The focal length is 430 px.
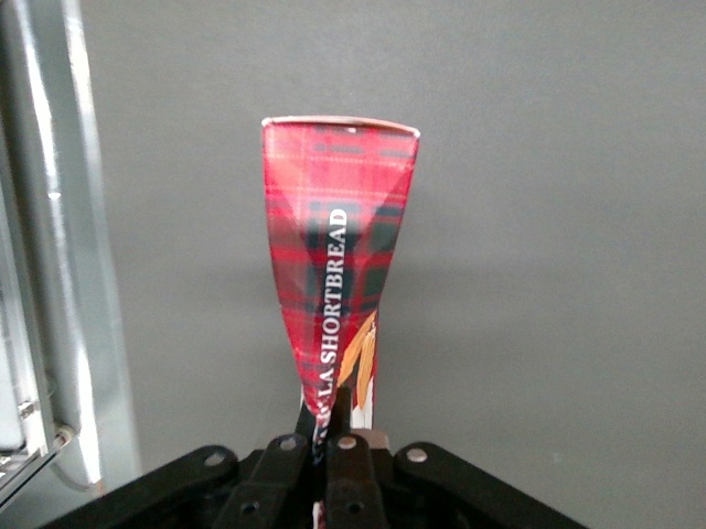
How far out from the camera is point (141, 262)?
0.345 metres

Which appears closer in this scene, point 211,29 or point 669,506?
point 211,29

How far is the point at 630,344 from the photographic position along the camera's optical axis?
14.45 inches

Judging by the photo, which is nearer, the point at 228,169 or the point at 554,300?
the point at 228,169

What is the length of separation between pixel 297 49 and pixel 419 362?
26.7 centimetres

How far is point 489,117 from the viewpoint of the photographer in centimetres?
32.4

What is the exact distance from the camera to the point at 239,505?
8.6 centimetres

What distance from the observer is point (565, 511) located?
40.5 cm

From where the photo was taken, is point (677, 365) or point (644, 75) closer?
point (644, 75)

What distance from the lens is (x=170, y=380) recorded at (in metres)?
0.368

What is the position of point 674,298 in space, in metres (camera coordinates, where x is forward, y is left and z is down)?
(0.358, -0.268, 0.023)

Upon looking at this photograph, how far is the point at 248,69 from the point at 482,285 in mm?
248

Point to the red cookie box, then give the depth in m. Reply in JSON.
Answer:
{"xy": [339, 254], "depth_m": 0.112}

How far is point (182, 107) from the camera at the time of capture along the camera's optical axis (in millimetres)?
320

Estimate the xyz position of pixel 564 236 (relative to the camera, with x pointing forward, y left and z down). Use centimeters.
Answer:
(34.6, -16.9, -2.8)

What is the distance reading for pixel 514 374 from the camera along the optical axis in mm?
373

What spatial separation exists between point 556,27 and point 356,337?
12.16 inches

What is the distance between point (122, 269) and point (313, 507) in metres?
0.296
